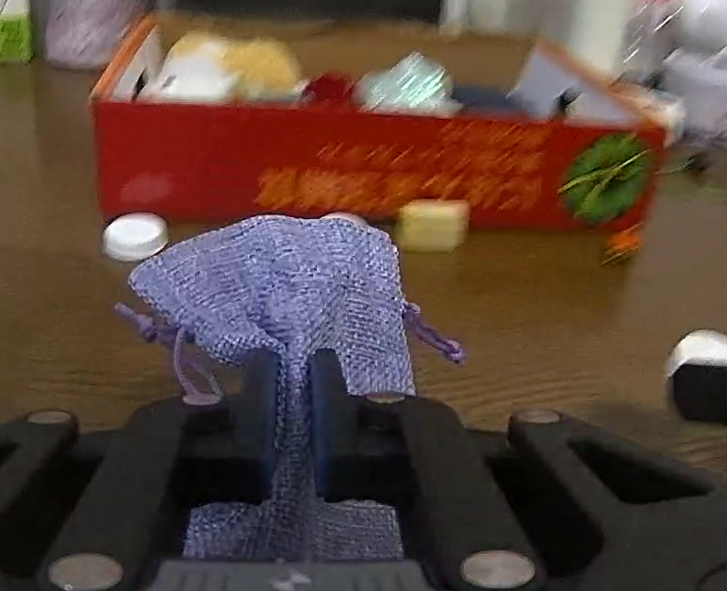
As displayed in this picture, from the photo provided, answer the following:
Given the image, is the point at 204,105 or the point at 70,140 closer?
the point at 204,105

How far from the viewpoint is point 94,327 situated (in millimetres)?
287

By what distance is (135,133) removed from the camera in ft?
1.062

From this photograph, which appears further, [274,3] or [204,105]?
[274,3]

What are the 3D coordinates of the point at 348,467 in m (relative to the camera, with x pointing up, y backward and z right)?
(-0.024, -0.094, -0.002)

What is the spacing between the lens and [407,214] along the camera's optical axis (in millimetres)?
359

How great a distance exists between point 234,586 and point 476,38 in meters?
0.544

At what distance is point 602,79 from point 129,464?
45.3cm

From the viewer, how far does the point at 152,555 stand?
6.5cm

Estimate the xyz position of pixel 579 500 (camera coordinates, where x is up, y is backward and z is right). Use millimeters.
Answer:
(-24, -75, 25)

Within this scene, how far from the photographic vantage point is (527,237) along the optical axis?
394 mm

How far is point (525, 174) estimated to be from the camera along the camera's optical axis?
1.219ft

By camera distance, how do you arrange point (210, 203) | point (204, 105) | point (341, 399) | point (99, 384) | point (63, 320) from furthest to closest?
point (210, 203) > point (204, 105) > point (63, 320) > point (99, 384) > point (341, 399)

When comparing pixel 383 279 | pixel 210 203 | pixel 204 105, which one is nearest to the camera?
pixel 383 279

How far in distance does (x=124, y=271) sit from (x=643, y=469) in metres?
0.287

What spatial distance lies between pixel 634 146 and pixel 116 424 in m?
0.305

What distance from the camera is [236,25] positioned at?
19.89 inches

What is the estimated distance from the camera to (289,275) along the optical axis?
176 millimetres

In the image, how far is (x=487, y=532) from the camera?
0.070 metres

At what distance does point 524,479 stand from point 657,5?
74.4cm

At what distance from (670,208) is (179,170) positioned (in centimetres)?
32.8

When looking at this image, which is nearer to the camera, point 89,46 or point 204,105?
point 204,105

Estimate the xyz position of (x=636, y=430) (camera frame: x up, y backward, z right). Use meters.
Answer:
(-0.057, -0.265, 0.110)
